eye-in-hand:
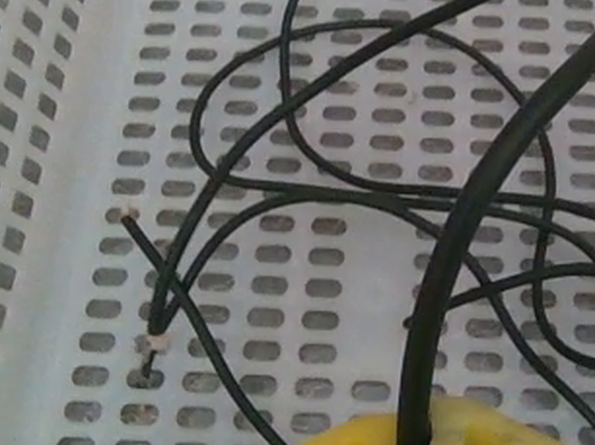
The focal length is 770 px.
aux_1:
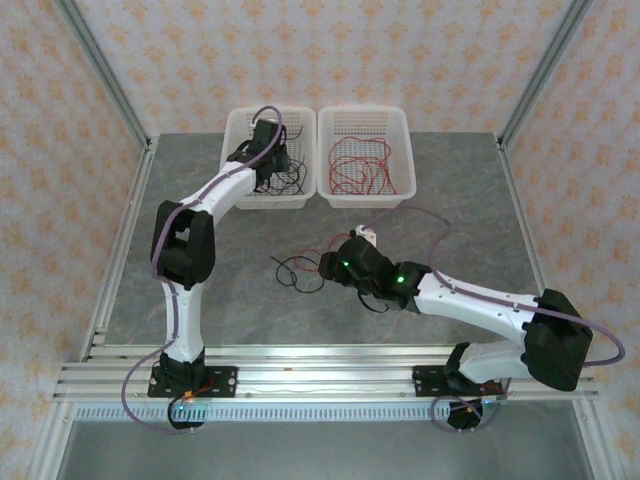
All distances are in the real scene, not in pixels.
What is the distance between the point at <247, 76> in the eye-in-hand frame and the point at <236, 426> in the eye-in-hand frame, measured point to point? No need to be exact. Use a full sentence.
The estimated distance from the point at <236, 426> in the eye-in-hand frame to the point at <247, 76> in the eye-in-hand frame is 4 in.

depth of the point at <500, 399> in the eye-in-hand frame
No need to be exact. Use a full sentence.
In camera coordinates, the point at <500, 399> in the eye-in-hand frame has a depth of 8 in.

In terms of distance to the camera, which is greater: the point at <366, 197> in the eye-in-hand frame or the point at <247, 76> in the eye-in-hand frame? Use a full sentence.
Of the point at <366, 197> in the eye-in-hand frame and the point at <247, 76> in the eye-in-hand frame, the more distant from the viewpoint is the point at <247, 76> in the eye-in-hand frame.

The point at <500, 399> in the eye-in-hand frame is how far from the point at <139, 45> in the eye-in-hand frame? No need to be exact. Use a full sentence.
The actual distance between the point at <139, 45> in the eye-in-hand frame and the point at <500, 399> in the eye-in-hand frame is close to 6 in.

